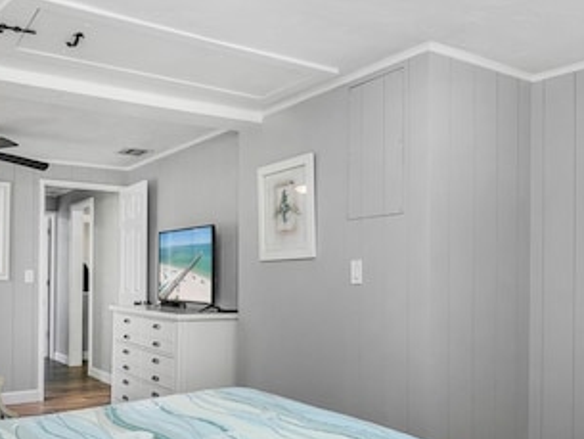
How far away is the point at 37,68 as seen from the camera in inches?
136

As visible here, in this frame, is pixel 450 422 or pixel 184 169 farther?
pixel 184 169

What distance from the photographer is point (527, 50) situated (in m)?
3.16

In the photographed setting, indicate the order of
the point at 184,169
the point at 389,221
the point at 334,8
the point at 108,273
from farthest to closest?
the point at 108,273 > the point at 184,169 > the point at 389,221 > the point at 334,8

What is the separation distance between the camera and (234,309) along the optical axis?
15.0ft

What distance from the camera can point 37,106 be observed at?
14.1 feet

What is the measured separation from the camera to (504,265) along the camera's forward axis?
3.31 metres

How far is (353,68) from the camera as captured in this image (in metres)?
3.42

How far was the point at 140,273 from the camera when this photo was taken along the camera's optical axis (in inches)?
231

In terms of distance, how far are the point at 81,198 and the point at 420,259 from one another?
19.5 ft

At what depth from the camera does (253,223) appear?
13.8ft

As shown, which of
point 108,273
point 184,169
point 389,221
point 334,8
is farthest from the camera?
point 108,273

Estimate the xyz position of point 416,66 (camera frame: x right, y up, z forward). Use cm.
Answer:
(61, 73, 315)

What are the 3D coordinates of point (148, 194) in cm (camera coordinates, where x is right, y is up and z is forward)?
(-133, 21, 600)

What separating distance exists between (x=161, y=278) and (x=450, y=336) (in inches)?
121

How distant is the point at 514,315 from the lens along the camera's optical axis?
333 cm

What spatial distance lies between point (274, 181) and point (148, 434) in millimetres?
2370

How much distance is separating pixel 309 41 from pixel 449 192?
974mm

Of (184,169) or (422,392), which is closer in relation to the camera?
(422,392)

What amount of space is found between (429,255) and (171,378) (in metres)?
2.09

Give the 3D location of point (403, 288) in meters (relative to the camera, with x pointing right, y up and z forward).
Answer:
(0.55, -0.34, 3.10)

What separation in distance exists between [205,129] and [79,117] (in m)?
0.88

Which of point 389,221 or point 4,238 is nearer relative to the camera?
point 389,221
